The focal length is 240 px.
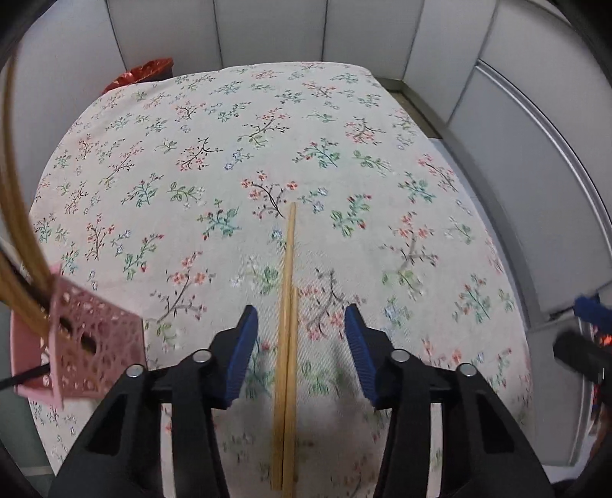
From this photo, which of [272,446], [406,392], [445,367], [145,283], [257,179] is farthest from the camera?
[257,179]

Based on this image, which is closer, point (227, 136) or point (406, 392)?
point (406, 392)

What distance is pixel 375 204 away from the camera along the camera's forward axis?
0.685 ft

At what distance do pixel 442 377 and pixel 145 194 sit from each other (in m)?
0.282

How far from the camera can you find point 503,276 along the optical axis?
176 mm

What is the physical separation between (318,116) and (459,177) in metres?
0.672

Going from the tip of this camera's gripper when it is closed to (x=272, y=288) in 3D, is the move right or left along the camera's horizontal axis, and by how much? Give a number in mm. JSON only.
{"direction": "left", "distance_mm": 22}

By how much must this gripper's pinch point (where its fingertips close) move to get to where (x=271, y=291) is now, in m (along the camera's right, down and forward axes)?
(-0.022, -0.006, 0.042)

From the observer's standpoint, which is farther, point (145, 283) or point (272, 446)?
point (145, 283)

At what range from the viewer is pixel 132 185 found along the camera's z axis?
21.1cm

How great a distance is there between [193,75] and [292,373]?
49.5cm

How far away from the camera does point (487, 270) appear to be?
0.588 feet

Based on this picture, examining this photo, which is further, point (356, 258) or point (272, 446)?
point (356, 258)

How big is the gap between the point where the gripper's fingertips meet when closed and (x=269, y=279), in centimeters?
5.4

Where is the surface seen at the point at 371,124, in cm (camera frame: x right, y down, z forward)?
(8.9, -16.4, 26.0)

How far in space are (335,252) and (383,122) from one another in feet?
0.669

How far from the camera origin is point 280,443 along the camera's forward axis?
0.124 meters

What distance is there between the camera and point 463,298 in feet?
0.554

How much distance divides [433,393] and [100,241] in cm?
29.3

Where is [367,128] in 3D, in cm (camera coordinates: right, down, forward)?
(8.1, -15.4, 25.5)

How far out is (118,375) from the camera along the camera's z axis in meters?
0.103

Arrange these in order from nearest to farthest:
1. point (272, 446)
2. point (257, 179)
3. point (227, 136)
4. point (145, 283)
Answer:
1. point (272, 446)
2. point (145, 283)
3. point (257, 179)
4. point (227, 136)

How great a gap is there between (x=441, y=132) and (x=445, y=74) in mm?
248

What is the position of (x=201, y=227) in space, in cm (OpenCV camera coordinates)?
(-8.8, -2.3, 19.3)

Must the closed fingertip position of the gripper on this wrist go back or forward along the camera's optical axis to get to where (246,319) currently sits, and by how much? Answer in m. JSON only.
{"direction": "back", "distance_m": 0.024}

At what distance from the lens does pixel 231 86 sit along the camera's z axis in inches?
11.57

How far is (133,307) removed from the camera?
160 millimetres
